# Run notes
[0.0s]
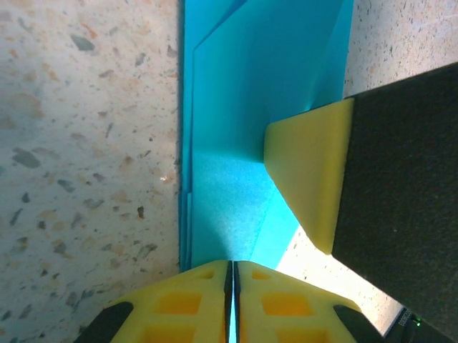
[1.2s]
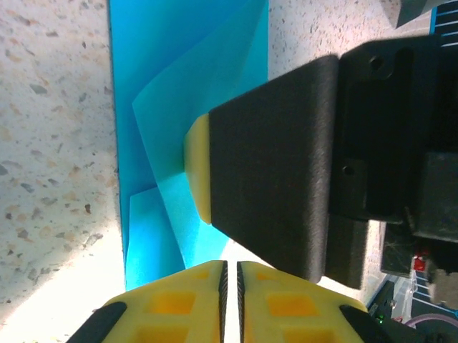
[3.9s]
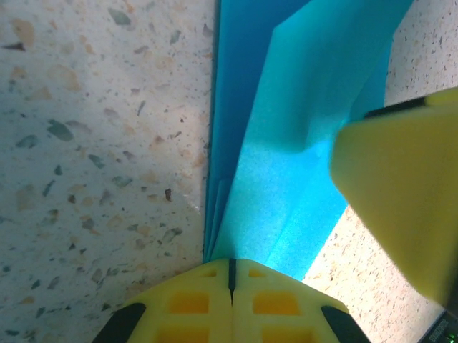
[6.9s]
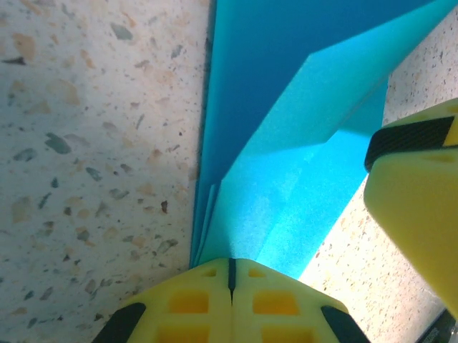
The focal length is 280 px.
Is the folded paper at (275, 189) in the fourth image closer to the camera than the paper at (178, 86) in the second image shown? Yes.
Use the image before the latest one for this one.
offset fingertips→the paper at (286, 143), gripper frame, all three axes Right 0.017 m / up 0.039 m / forward 0.018 m.
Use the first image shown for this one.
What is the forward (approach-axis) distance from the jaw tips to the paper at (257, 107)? 0.029 m.
